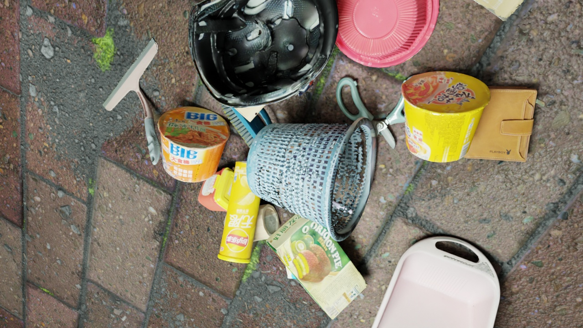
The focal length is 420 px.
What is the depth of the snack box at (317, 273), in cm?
90.3
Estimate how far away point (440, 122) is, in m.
0.65
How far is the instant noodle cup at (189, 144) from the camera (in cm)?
91.4
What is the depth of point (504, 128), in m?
0.71
